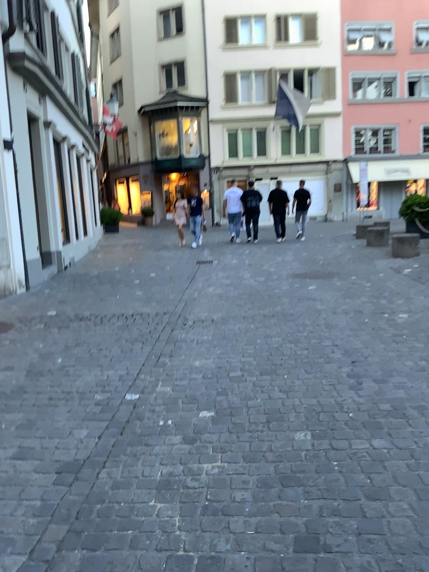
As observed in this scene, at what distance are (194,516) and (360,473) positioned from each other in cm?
74

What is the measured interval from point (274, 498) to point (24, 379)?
2.24m

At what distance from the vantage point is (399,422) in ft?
8.22

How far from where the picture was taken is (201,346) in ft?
13.4

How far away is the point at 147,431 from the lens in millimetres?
2619

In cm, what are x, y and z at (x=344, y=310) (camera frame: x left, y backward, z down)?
(-133, -486, 31)

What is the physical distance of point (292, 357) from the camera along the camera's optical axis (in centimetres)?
363

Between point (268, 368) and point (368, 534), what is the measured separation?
1.76 meters

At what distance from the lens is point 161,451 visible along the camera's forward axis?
7.84ft

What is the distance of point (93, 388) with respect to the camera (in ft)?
10.7

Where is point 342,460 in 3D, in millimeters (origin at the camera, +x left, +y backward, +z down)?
(-588, -2184, 828)

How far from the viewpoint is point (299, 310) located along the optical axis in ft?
16.3

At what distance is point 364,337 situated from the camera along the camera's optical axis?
4023 mm

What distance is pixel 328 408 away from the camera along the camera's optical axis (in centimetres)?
272

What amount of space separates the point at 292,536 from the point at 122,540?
0.63 meters

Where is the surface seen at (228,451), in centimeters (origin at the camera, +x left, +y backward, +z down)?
(-7, -233, 84)

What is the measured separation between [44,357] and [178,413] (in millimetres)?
1644

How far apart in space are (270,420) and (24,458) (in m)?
1.30
